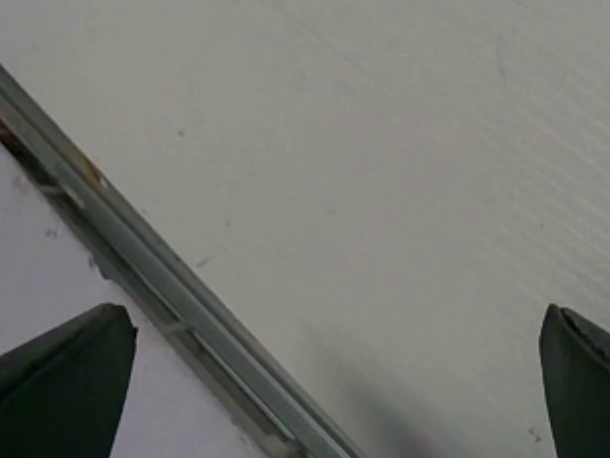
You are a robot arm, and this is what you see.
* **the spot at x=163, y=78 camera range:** 28.4 centimetres.
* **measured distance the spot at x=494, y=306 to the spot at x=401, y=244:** 3.3 centimetres.
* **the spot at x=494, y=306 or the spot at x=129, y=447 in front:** The spot at x=494, y=306.
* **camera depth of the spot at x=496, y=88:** 20.0 centimetres.
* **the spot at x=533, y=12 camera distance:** 19.3 centimetres.
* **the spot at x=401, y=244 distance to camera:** 22.0 centimetres.
